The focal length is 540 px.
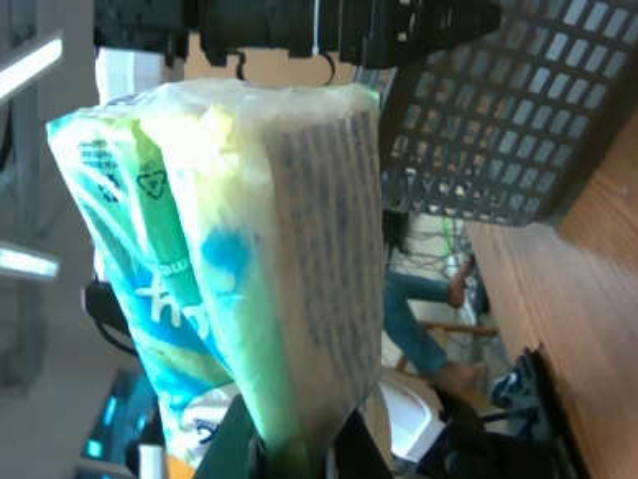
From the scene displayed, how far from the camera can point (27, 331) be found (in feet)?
16.08

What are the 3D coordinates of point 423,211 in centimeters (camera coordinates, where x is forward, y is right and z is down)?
(64.0, 12.4, -3.4)

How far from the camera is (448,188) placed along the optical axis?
2.049ft

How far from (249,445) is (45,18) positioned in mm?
4657

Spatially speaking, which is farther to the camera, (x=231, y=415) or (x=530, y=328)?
(x=530, y=328)

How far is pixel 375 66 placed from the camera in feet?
1.12

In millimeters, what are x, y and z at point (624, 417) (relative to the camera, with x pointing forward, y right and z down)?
(488, 276, 161)

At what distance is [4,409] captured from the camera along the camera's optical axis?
15.439 feet

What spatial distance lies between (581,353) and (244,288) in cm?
58.6

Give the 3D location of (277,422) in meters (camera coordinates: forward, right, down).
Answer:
(0.076, -0.006, 0.026)

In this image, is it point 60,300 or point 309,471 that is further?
point 60,300

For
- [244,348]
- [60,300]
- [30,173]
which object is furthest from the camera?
[60,300]

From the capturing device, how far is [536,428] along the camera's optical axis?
22.48 inches

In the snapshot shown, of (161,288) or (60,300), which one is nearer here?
(161,288)

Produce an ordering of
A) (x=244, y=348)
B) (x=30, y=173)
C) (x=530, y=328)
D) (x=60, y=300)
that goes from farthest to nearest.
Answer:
(x=60, y=300)
(x=30, y=173)
(x=530, y=328)
(x=244, y=348)

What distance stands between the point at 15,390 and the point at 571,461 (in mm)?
5347

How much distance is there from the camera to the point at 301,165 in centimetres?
7.0

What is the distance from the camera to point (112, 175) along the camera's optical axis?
0.08m

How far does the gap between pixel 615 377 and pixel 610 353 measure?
0.084 feet

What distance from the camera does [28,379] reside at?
4877 millimetres

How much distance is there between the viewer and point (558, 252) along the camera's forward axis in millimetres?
658

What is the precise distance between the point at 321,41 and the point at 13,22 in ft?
14.62
